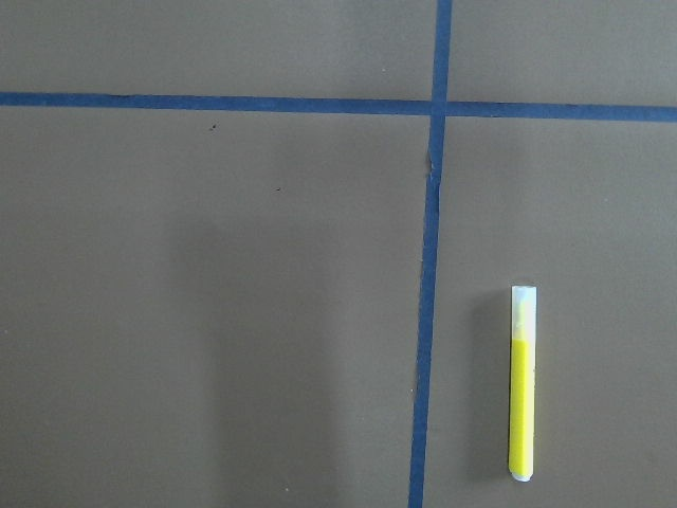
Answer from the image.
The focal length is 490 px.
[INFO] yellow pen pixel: (522, 384)
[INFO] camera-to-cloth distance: cloth not found
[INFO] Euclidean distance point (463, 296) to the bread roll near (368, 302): not in the image
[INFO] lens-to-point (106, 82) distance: 35.6 cm
